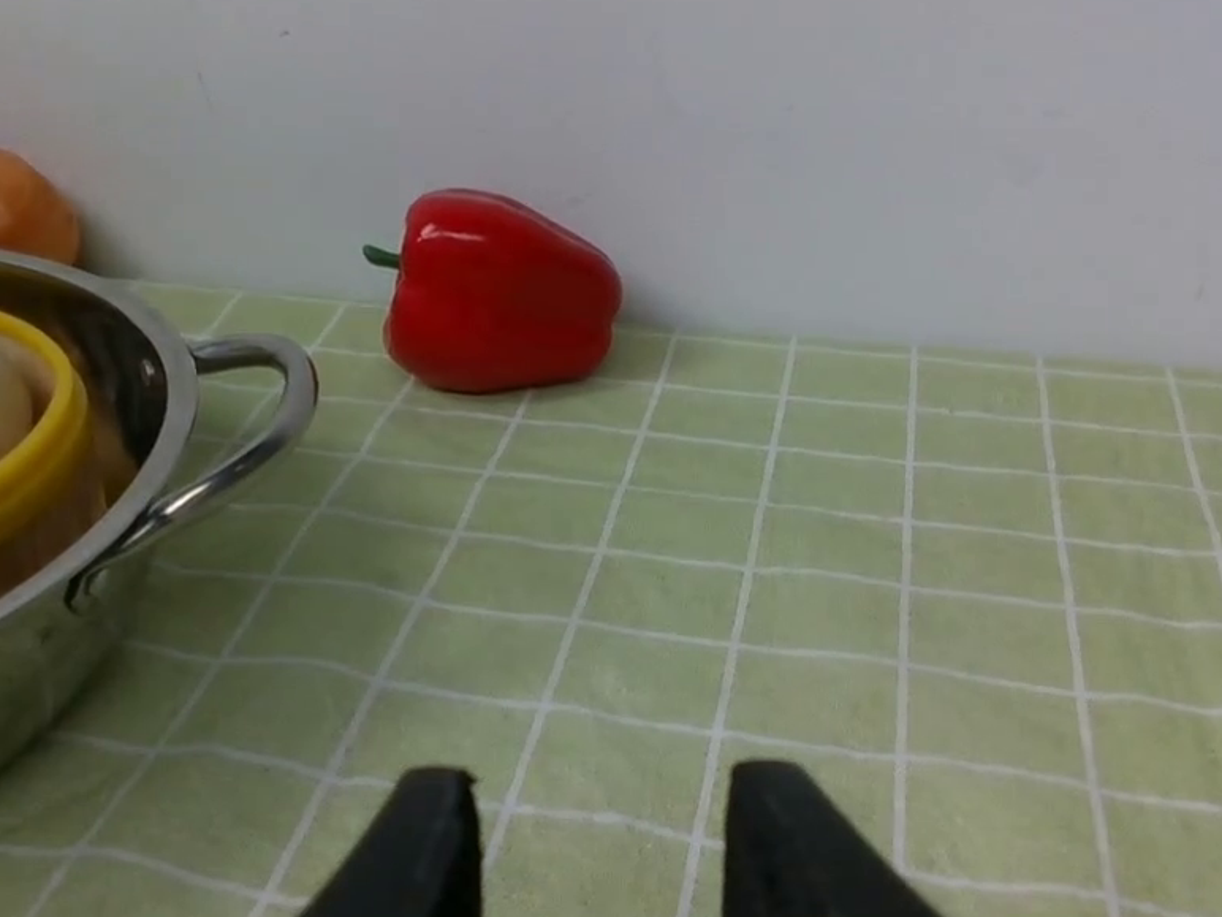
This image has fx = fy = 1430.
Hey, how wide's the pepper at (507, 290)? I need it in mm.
88
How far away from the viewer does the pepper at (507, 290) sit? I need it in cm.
52.8
